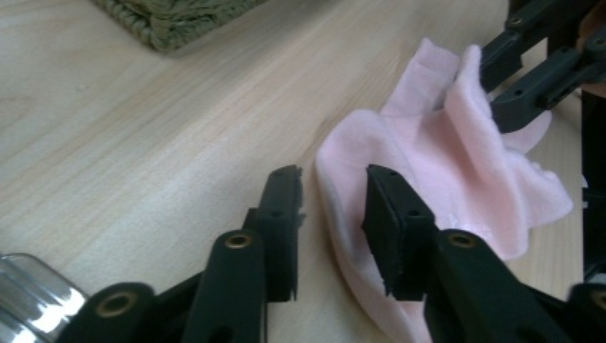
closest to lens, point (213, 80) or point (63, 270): point (63, 270)
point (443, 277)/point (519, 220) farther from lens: point (519, 220)
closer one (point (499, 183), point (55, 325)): point (55, 325)
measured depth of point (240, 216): 11 centimeters
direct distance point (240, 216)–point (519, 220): 10 centimeters
